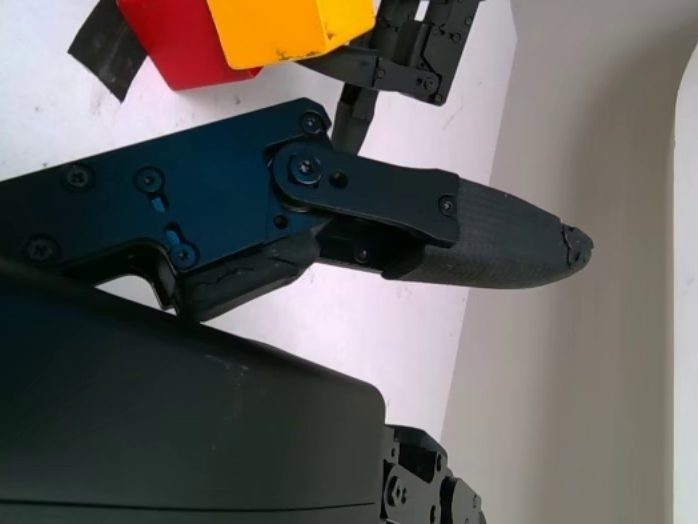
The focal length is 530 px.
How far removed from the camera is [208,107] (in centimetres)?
27.4

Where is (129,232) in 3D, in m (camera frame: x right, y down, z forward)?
(-0.032, -0.004, 0.076)

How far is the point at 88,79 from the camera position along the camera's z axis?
212 millimetres

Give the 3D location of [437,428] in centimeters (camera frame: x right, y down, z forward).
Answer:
(11.8, 22.3, 70.4)

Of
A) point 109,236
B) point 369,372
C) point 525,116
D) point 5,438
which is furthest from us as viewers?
point 525,116

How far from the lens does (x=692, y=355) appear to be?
66.0cm

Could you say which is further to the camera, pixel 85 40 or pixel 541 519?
pixel 541 519

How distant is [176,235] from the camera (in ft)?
0.261

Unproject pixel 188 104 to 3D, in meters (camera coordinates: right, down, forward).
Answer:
(-0.081, -0.079, 0.262)

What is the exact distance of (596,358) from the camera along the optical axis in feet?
2.962

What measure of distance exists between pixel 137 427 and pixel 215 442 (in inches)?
0.44

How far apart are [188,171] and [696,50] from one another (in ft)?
3.264

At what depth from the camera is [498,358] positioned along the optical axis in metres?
0.952

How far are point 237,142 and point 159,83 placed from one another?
0.608 feet

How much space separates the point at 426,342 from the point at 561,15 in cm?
90.1

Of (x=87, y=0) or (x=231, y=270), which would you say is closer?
(x=231, y=270)

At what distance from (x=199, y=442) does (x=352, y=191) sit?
0.151ft

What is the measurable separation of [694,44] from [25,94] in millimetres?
1213

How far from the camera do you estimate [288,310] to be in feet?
1.236

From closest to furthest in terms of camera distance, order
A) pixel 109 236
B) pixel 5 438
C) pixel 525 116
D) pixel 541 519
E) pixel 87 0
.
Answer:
pixel 5 438, pixel 109 236, pixel 87 0, pixel 541 519, pixel 525 116

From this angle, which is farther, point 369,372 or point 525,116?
point 525,116

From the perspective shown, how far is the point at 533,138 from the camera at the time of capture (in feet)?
3.544

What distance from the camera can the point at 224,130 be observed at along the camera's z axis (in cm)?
8.5
